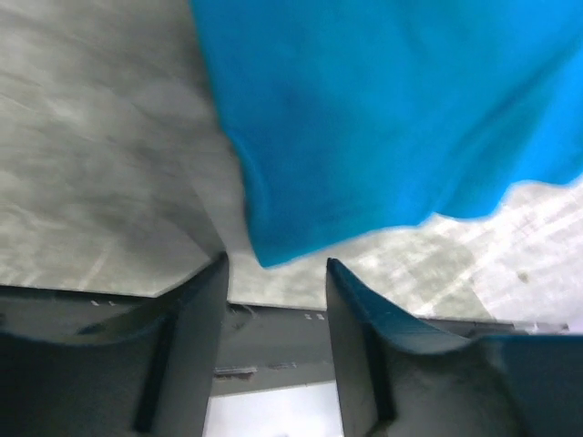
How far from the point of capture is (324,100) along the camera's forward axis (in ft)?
0.337

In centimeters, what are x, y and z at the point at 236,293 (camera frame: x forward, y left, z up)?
(17.4, 2.6, -3.6)

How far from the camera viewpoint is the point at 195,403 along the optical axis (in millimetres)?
99

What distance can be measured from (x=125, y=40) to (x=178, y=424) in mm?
89

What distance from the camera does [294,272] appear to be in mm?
176

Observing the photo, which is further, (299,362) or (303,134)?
(299,362)

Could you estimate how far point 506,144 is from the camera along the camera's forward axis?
14.1cm

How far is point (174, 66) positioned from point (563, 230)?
0.274m

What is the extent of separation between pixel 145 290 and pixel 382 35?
0.422 ft

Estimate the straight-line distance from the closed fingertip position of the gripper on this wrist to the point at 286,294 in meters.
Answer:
0.047

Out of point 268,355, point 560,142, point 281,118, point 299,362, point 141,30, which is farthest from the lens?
point 299,362

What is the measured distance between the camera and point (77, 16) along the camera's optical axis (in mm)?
70

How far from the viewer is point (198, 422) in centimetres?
10.3

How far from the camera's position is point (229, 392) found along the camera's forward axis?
285mm

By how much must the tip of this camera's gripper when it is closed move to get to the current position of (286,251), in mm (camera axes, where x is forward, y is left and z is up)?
(5, -4, 4)

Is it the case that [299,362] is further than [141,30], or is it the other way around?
[299,362]

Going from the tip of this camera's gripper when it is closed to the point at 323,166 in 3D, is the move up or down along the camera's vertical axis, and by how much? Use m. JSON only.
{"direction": "up", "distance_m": 0.036}

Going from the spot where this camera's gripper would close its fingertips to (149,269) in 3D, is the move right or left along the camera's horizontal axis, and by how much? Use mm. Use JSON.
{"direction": "left", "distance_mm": 49}

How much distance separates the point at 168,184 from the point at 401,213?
10.0cm

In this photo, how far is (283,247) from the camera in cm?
15.0

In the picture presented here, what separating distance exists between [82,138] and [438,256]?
0.192 m

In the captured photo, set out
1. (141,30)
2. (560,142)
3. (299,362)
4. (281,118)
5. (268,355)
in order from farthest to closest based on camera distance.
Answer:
(299,362)
(268,355)
(560,142)
(281,118)
(141,30)

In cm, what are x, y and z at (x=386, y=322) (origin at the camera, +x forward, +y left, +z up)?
(8.0, -2.2, -2.3)

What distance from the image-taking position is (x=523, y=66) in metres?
0.115

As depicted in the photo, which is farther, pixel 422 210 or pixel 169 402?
pixel 422 210

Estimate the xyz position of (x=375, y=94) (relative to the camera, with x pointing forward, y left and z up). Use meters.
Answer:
(0.107, -0.026, 0.038)

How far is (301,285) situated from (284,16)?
135 mm
